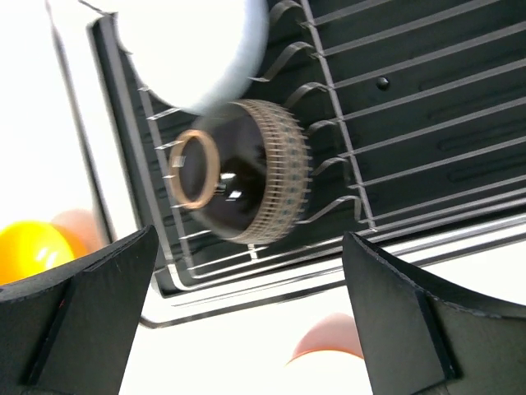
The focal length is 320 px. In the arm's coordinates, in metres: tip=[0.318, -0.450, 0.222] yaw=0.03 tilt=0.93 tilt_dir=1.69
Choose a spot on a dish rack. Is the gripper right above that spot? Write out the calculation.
Dish rack: pixel (404, 90)
Spot straight below the gripper: (266, 230)
Gap right in the picture ≈ 0.121 m
Gap up in the picture ≈ 0.128 m
Picture right, in the arm's axes = (cos(yaw), sin(yaw)) = (cos(0.03), sin(0.03)) = (1.000, 0.030)
Picture up, in the arm's axes = (-sin(yaw), cos(yaw)) = (-0.030, 1.000)
Move = gap right × picture right + gap up × picture up = 0.121 × (1.000, 0.030) + 0.128 × (-0.030, 1.000) = (0.117, 0.132) m
Target = tip + move = (0.318, -0.450) + (0.117, 0.132) = (0.435, -0.318) m
Length of the move = √(0.117² + 0.132²) = 0.176 m
Lined up (within 0.02 m)? 0.176 ≥ 0.02, so no
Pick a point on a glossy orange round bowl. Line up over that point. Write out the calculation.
Glossy orange round bowl: pixel (35, 247)
Spot straight below the gripper: (266, 230)
Gap right in the picture ≈ -0.277 m
Gap up in the picture ≈ -0.030 m
Picture right, in the arm's axes = (cos(yaw), sin(yaw)) = (cos(0.03), sin(0.03)) = (1.000, 0.030)
Picture up, in the arm's axes = (-sin(yaw), cos(yaw)) = (-0.030, 1.000)
Move = gap right × picture right + gap up × picture up = -0.277 × (1.000, 0.030) + (-0.030) × (-0.030, 1.000) = (-0.276, -0.038) m
Target = tip + move = (0.318, -0.450) + (-0.276, -0.038) = (0.042, -0.488) m
Length of the move = √((-0.276)² + (-0.038)²) = 0.279 m
Lined up before moving (within 0.02 m)? 0.279 ≥ 0.02, so no
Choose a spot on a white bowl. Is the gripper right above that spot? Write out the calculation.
White bowl: pixel (196, 51)
Spot straight below the gripper: (266, 230)
Gap right in the picture ≈ -0.045 m
Gap up in the picture ≈ 0.119 m
Picture right, in the arm's axes = (cos(yaw), sin(yaw)) = (cos(0.03), sin(0.03)) = (1.000, 0.030)
Picture up, in the arm's axes = (-sin(yaw), cos(yaw)) = (-0.030, 1.000)
Move = gap right × picture right + gap up × picture up = -0.045 × (1.000, 0.030) + 0.119 × (-0.030, 1.000) = (-0.049, 0.118) m
Target = tip + move = (0.318, -0.450) + (-0.049, 0.118) = (0.269, -0.332) m
Length of the move = √((-0.049)² + 0.118²) = 0.128 m
Lined up (within 0.02 m)? 0.128 ≥ 0.02, so no
